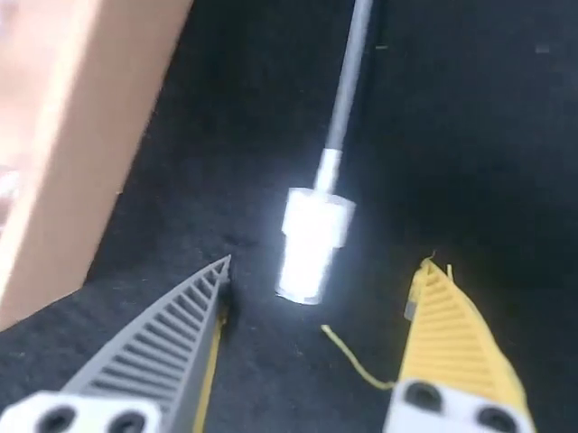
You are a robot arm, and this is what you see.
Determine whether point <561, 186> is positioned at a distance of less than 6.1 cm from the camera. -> no
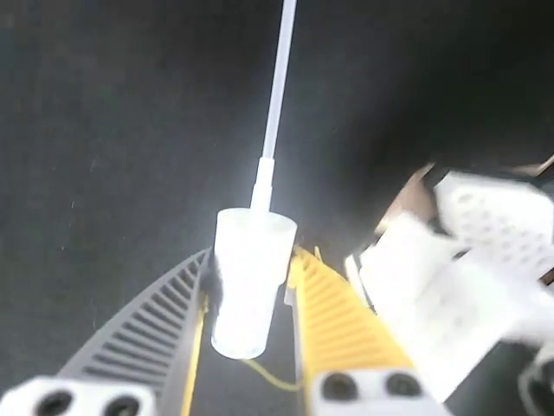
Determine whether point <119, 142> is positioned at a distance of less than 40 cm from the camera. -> yes
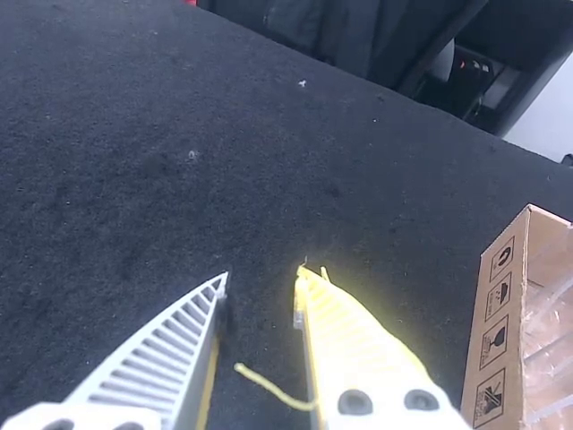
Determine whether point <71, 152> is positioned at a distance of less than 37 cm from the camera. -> yes
